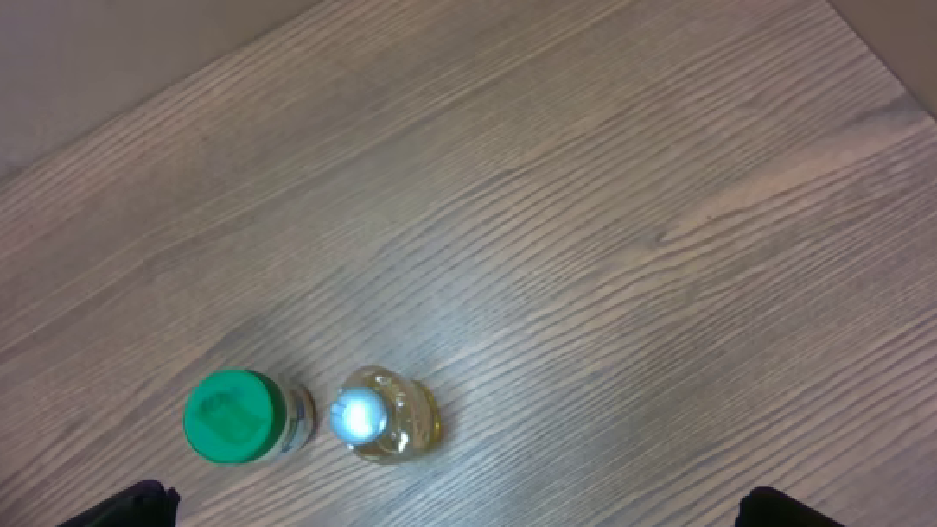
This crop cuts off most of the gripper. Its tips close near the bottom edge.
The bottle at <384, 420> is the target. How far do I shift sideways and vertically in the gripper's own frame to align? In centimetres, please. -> The gripper should go 5.8 centimetres to the left and 15.0 centimetres down.
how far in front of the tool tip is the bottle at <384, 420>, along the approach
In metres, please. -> 0.235 metres forward.
